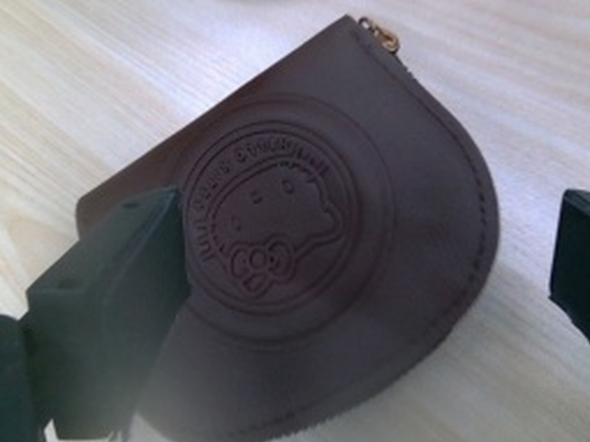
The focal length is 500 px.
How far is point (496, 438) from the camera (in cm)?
13.0
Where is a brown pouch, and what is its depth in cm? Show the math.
Pixel: (329, 174)
Edges: (197, 118), (382, 386)
Size in the image = √((382 - 197)² + (386 - 118)²) = 326 px
Actual size ≈ 8.5 cm
Distance = focal length × actual size / size in the image = 500 × 8.5 / 326 = 13.0 cm
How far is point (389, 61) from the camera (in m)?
0.128
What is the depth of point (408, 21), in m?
0.166
